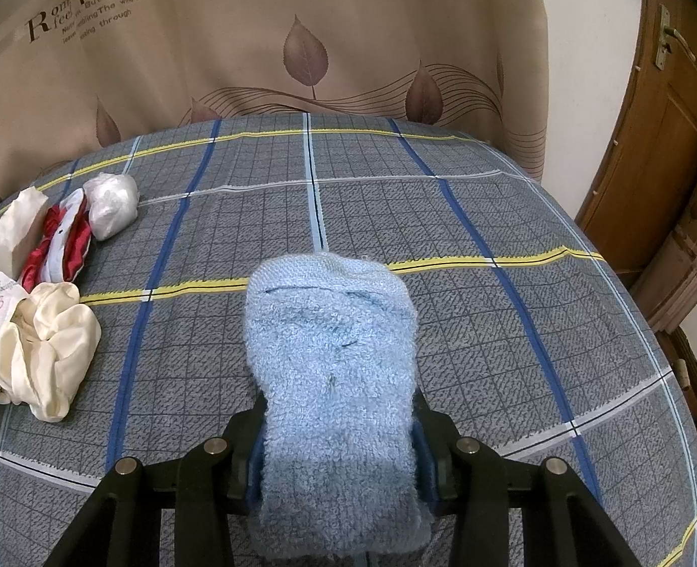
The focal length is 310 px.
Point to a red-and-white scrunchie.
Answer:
(59,243)

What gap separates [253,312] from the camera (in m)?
0.11

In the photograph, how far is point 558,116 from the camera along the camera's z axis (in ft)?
1.29

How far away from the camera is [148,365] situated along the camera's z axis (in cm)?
12.4

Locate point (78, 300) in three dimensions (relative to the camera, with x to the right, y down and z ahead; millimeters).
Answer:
(-158, 6, 131)

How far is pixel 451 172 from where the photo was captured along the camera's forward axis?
0.26 metres

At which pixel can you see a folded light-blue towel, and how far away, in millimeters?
(331, 349), 100 millimeters

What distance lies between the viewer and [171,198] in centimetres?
22.5

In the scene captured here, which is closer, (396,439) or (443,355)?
(396,439)

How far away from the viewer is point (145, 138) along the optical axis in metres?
0.29

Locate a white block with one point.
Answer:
(16,233)

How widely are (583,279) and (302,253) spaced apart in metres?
0.19

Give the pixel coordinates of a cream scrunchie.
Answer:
(49,349)

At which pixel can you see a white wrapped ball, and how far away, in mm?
[112,205], 175 mm

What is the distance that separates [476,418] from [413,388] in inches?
1.67

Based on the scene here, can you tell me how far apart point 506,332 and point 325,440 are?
112mm

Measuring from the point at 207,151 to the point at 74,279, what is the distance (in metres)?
0.19

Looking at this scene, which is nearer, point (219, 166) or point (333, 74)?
point (219, 166)

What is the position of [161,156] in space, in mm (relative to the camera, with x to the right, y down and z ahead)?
(-203, -144, 277)

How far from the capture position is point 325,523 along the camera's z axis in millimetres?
65

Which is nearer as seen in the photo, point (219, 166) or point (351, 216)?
point (351, 216)

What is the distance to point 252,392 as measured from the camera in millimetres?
120
